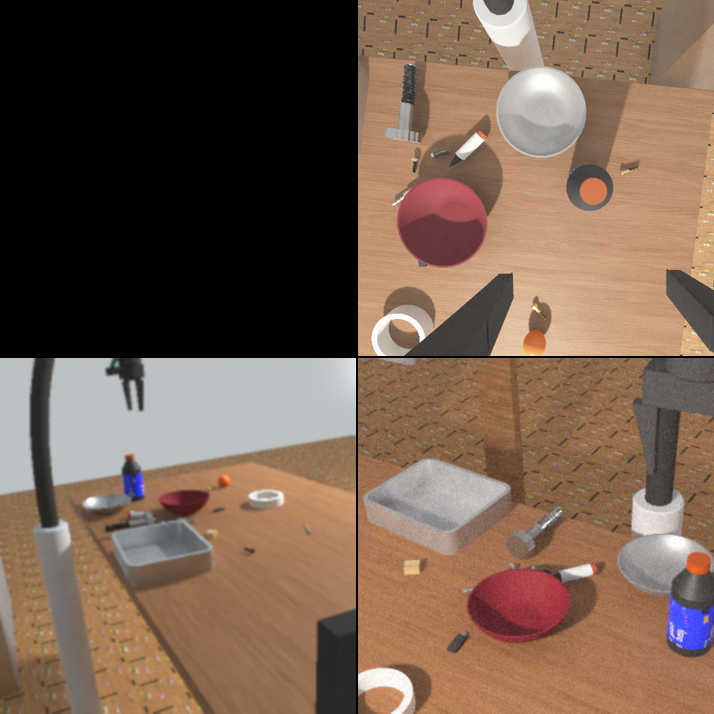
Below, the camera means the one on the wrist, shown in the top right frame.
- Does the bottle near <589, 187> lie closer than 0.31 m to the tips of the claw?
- yes
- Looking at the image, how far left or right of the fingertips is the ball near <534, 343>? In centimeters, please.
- 6.6 cm left
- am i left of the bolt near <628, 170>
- yes
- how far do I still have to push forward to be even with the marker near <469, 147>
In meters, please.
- 0.259 m
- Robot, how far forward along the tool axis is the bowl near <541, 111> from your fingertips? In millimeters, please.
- 272 mm
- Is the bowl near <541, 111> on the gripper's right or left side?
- left
